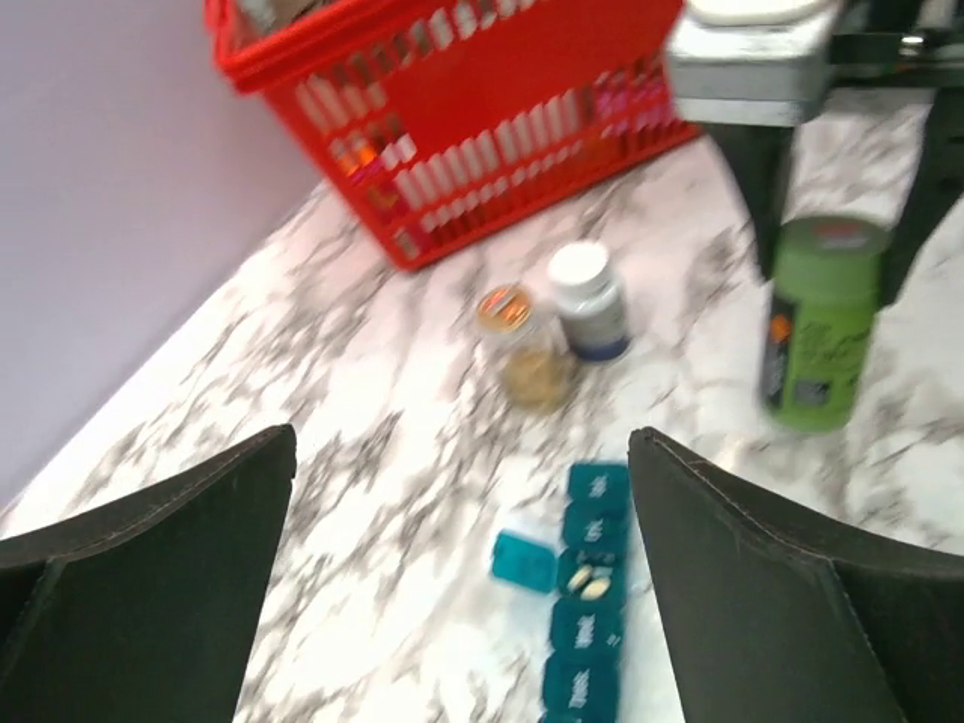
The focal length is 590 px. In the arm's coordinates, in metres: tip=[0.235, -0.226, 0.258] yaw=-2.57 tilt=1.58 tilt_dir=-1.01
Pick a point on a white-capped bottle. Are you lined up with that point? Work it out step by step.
White-capped bottle: pixel (585, 298)
Going straight down, the gripper lands at: (602, 661)
Offset right in the picture ≈ 0.025 m (as if seen from straight overhead; perspective puts the point's pixel left of the landing spot)
Offset up in the picture ≈ 0.207 m
Picture right, in the arm's axes = (cos(yaw), sin(yaw)) = (cos(-2.57), sin(-2.57)) = (-0.841, -0.541)
Picture up, in the arm's axes = (-sin(yaw), cos(yaw)) = (0.541, -0.841)
Move = offset right × picture right + offset up × picture up = 0.025 × (-0.841, -0.541) + 0.207 × (0.541, -0.841) = (0.091, -0.188) m
Goal = tip + move = (0.235, -0.226) + (0.091, -0.188) = (0.326, -0.414) m
Length of the move = √(0.091² + (-0.188)²) = 0.209 m
Lined up (within 0.02 m)? 0.209 ≥ 0.02, so no
